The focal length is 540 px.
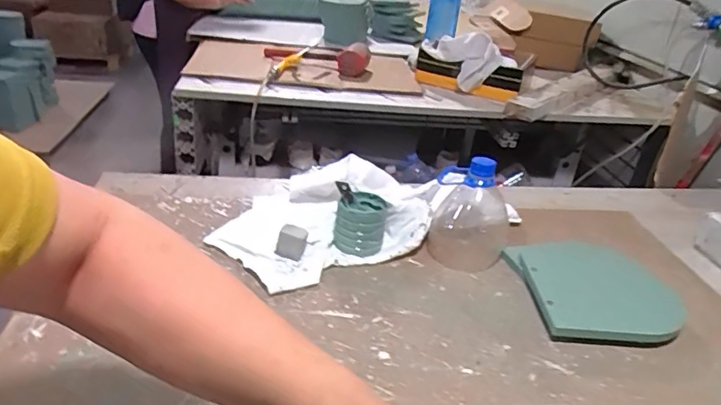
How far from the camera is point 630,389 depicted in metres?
0.539

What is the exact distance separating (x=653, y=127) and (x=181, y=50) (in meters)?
1.618

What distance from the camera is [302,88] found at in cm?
151.8

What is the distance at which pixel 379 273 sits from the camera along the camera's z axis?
0.680 m

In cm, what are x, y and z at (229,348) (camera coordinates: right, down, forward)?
(-7.2, 8.0, 29.5)

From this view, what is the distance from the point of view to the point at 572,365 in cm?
56.5

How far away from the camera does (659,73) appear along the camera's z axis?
1653 mm

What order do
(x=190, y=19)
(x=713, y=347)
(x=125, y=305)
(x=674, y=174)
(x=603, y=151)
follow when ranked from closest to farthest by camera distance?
(x=125, y=305) < (x=713, y=347) < (x=674, y=174) < (x=603, y=151) < (x=190, y=19)

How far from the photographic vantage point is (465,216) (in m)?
0.781

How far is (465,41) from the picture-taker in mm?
1502

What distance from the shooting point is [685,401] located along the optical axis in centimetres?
52.6

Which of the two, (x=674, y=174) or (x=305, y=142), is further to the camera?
(x=305, y=142)

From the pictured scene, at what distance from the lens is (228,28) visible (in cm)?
218.3

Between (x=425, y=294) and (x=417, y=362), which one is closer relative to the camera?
(x=417, y=362)

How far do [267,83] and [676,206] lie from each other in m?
1.046

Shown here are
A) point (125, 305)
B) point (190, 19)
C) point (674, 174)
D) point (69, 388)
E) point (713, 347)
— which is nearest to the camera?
point (125, 305)

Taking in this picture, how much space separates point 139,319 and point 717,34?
1.517 meters

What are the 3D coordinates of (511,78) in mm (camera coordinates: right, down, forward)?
(424, -349, 1505)

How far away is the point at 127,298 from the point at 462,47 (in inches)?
54.62

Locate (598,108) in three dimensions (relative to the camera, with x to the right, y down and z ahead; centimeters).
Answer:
(68.2, -27.1, 153.9)

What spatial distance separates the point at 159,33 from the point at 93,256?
201.0cm

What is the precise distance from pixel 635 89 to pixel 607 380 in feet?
4.408

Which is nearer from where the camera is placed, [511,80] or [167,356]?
[167,356]
